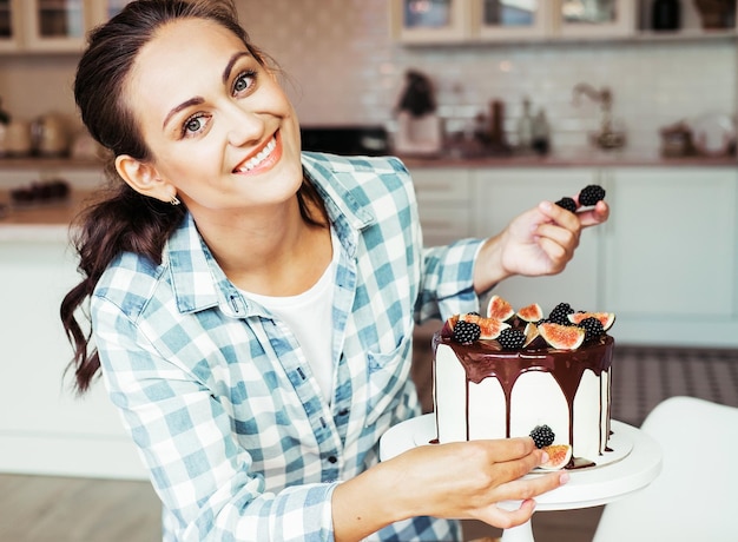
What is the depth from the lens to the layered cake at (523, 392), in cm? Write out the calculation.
Edge pixels: (432, 381), (611, 381)
True span parallel to the image plane ≈ 21.9 cm
Span in pixels = 611 - 432 = 179 px
Focal length ≈ 930 px
Distance = focal length * true span / span in pixels = 930 * 21.9 / 179 = 113.8 cm
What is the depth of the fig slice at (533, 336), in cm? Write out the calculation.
Edge pixels: (535, 323), (535, 349)
True span parallel to the image plane ≈ 3.3 cm
Span in pixels = 349 - 323 = 26 px
Distance = focal length * true span / span in pixels = 930 * 3.3 / 26 = 118.0 cm
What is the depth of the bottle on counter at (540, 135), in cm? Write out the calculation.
Edge pixels: (541, 108), (540, 155)
True span parallel to the image plane ≈ 26.0 cm
Span in pixels = sqrt((541 - 540)^2 + (155 - 108)^2) = 47 px
Distance = focal length * true span / span in pixels = 930 * 26.0 / 47 = 514.5 cm
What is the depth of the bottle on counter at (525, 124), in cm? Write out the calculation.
Edge pixels: (525, 98), (524, 150)
True span parallel to the image plane ≈ 29.2 cm
Span in pixels = sqrt((525 - 524)^2 + (150 - 98)^2) = 52 px
Distance = focal length * true span / span in pixels = 930 * 29.2 / 52 = 522.2 cm
